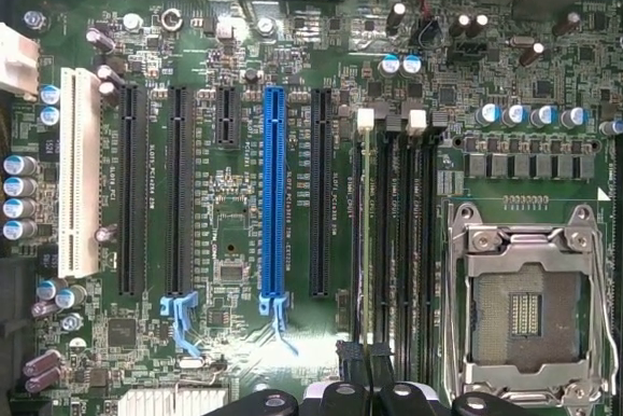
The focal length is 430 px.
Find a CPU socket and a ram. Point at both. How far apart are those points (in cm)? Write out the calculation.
CPU socket: pixel (527, 312), depth ~ 19.7 cm
Ram: pixel (367, 236), depth ~ 18.9 cm
Offset across the image ~ 8.4 cm
Depth offset = 19.7 - 18.9 = 0.8 cm
Distance = sqrt(offset across the image**2 + depth offset**2) = sqrt(8.4**2 + 0.8**2) = 8.4 cm
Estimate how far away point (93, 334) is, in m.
0.187
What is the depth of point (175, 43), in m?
0.189
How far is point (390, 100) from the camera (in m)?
0.195
